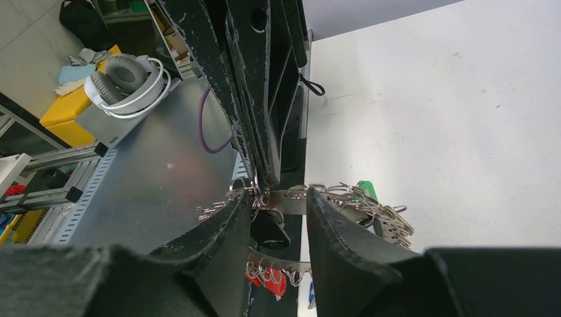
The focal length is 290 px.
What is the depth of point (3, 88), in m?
1.95
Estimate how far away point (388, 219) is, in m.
0.19
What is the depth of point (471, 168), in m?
0.35
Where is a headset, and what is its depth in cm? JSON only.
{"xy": [135, 95], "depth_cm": 65.1}
